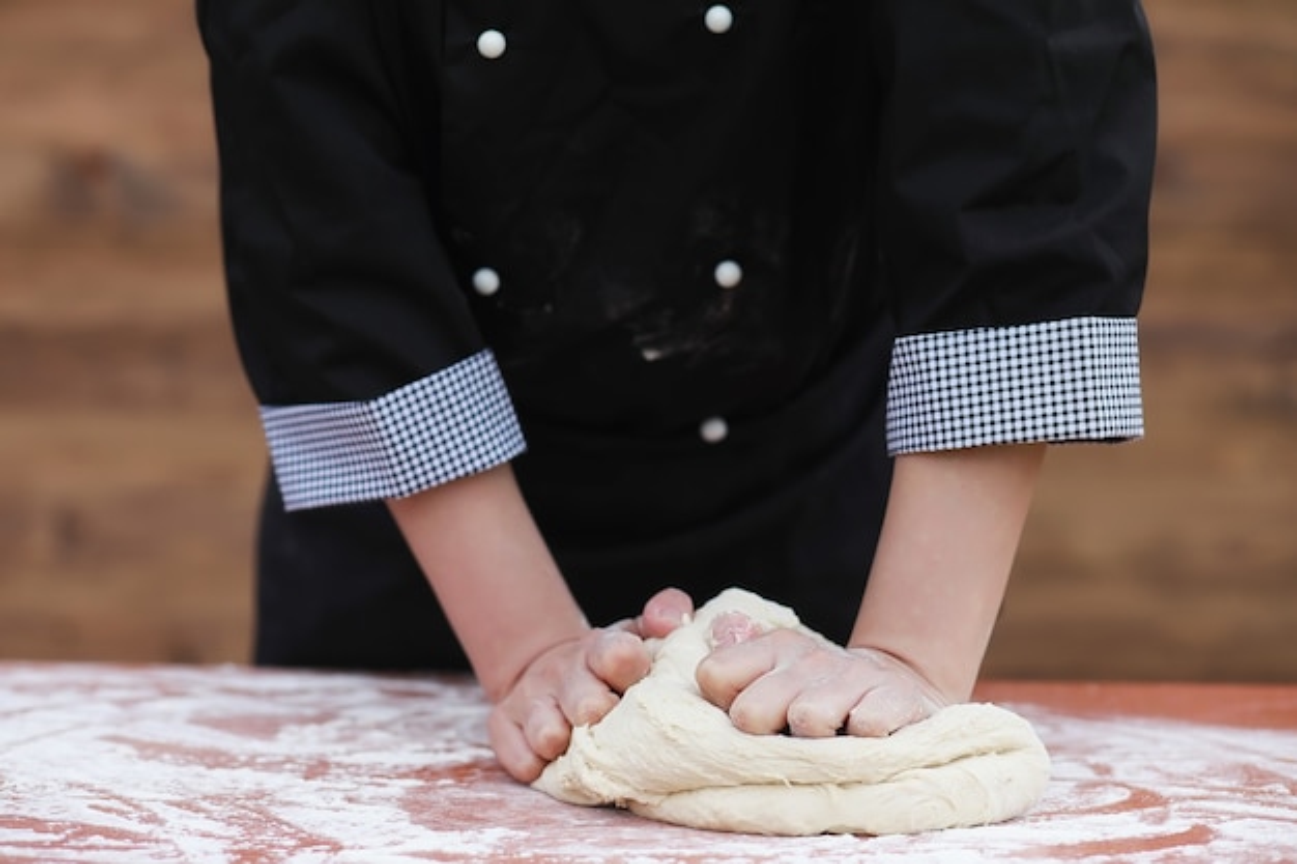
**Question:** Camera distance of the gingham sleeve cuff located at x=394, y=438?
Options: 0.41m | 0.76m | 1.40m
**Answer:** 1.40m

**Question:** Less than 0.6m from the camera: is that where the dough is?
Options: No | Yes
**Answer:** No

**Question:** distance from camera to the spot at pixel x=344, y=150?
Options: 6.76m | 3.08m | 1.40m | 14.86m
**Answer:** 1.40m

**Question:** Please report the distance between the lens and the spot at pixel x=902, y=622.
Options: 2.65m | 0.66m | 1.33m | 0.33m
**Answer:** 1.33m

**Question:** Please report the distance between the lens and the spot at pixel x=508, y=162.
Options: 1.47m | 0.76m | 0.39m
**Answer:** 1.47m

